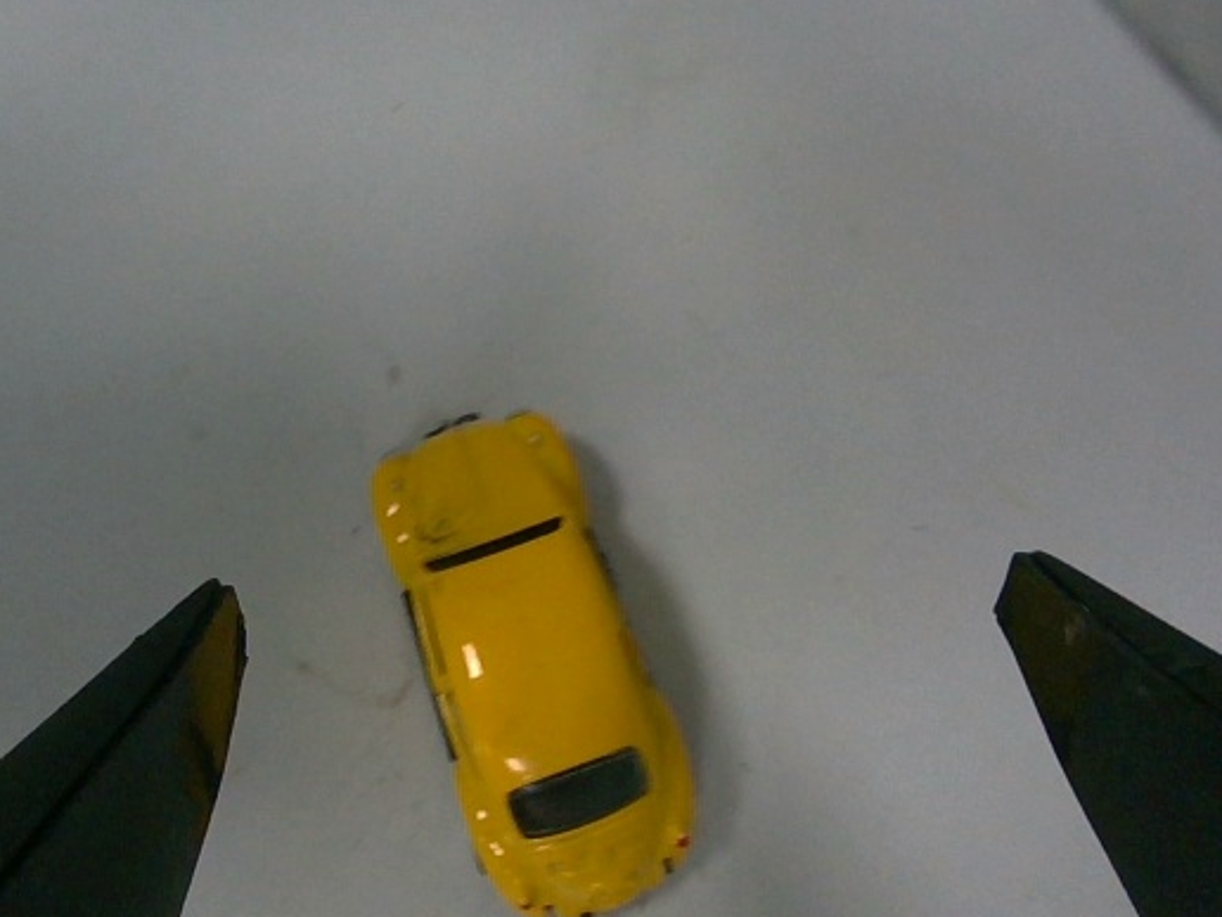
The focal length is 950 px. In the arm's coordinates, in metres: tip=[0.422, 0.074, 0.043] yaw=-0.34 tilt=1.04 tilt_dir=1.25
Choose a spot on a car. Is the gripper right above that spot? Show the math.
Car: at (560, 730)
Going straight down, the gripper lands at: (550, 725)
Gap right in the image ≈ 0.002 m
Gap up in the image ≈ -0.002 m
Image right, in the arm's axes = (cos(yaw), sin(yaw)) = (cos(-0.34), sin(-0.34)) = (0.943, -0.333)
Image up, in the arm's axes = (-sin(yaw), cos(yaw)) = (0.333, 0.943)
Move = gap right × image right + gap up × image up = 0.002 × (0.943, -0.333) + (-0.002) × (0.333, 0.943) = (0.001, -0.003) m
Goal = tip + move = (0.422, 0.074) + (0.001, -0.003) = (0.423, 0.071) m
Distance to move = √(0.001² + (-0.003)²) = 0.003 m
Lined up (within 0.02 m)? 0.003 < 0.02, so yes
